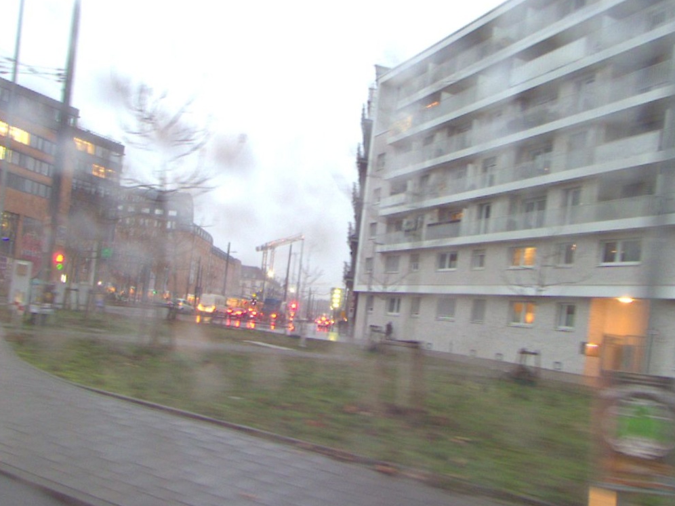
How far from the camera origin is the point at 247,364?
49.4 feet

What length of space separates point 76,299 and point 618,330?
92.1ft

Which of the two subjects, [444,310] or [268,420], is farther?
[444,310]

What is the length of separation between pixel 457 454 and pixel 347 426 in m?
1.58

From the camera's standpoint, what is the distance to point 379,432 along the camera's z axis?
26.9 feet

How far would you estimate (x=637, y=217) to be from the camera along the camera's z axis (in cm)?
3114

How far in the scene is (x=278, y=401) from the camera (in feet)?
31.2

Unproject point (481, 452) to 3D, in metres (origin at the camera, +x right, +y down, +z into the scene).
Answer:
(1.69, 2.26, 7.80)

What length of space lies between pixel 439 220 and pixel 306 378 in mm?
34340

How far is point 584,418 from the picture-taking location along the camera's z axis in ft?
43.0

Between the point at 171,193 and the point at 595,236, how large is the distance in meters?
25.4

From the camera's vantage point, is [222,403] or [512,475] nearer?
[512,475]

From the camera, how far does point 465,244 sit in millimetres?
43060

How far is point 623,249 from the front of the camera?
107 ft

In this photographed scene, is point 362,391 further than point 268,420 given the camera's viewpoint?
Yes

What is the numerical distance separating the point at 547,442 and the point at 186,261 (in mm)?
30993

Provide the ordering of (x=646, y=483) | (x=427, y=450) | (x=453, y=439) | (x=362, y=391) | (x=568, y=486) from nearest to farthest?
(x=646, y=483)
(x=568, y=486)
(x=427, y=450)
(x=453, y=439)
(x=362, y=391)

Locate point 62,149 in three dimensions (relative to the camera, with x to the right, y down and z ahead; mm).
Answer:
(-7712, -2773, 18682)

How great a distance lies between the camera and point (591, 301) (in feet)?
112

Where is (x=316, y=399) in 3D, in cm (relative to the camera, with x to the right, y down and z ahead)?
(-34, 226, 1052)

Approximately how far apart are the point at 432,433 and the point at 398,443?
3.27ft

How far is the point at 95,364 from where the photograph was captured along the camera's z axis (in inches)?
464

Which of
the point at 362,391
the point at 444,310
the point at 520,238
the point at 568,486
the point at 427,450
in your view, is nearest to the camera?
the point at 568,486
